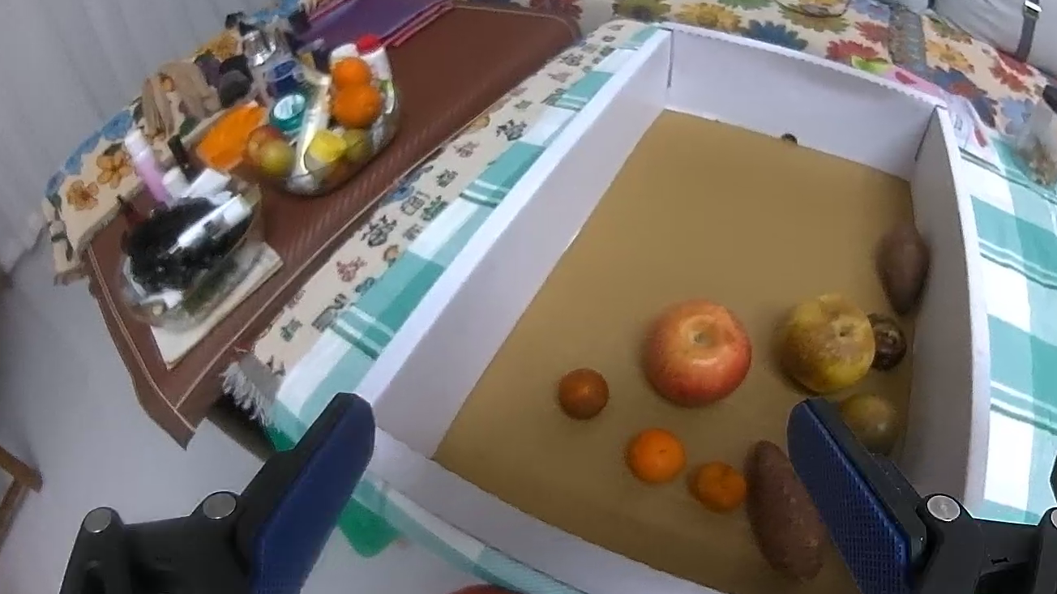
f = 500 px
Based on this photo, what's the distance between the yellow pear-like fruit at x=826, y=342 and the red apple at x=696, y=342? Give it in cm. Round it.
9 centimetres
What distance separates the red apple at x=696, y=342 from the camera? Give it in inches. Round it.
11 inches
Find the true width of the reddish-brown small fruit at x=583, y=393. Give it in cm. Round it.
3 centimetres
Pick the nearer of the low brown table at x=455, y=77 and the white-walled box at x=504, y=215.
the white-walled box
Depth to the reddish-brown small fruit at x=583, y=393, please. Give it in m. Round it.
0.30 metres
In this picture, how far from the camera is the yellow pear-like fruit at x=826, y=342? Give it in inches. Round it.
11 inches
